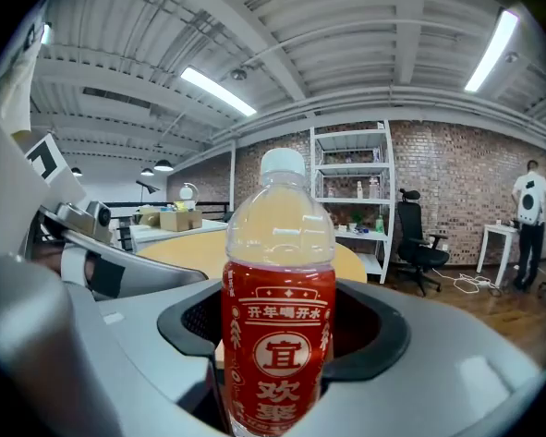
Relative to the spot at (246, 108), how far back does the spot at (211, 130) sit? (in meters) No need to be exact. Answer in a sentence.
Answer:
The spot at (211, 130) sits 1.4m further back.
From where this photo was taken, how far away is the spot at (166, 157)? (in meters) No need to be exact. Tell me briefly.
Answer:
About 4.6m.
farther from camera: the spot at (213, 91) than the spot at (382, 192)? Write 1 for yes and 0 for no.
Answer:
0
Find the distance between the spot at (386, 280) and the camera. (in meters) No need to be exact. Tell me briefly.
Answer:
Maybe 1.4m.
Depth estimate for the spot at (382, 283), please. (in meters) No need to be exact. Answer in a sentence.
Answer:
The camera is 1.4m from the spot at (382, 283).
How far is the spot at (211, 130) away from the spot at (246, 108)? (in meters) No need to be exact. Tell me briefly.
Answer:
Around 2.0m.
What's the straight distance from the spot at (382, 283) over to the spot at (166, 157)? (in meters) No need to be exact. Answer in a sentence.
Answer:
That's roughly 7.3m.
